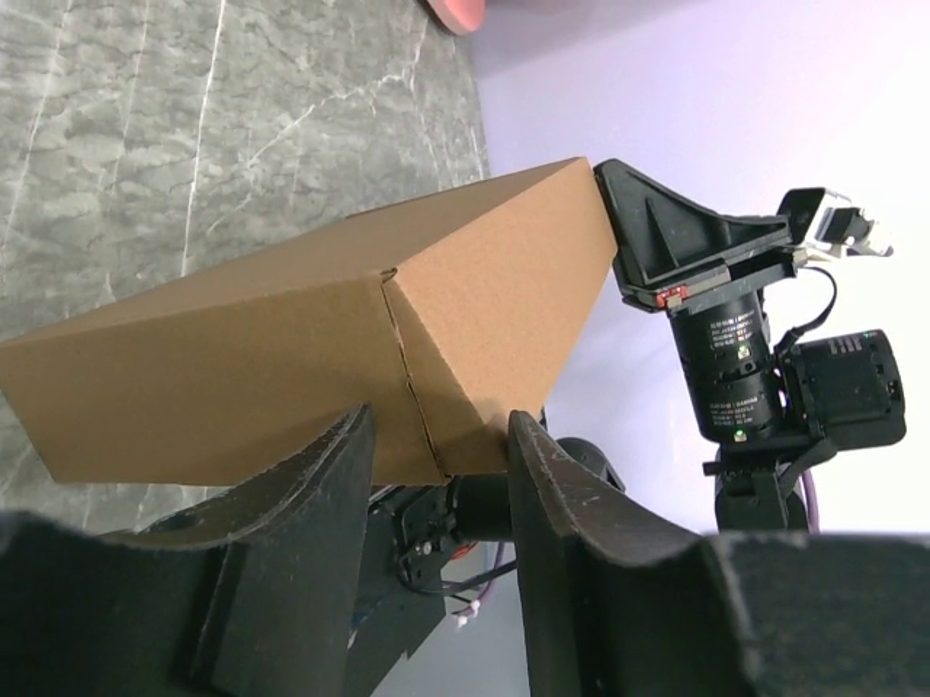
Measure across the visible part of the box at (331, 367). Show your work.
Real size: about 24.1 cm
Edges: (37, 446), (595, 298)
Size in the image = sqrt((595 - 37)^2 + (446 - 298)^2) = 577 px
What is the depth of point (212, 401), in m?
0.17
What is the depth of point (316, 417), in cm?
15.7
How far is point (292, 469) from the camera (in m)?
0.10
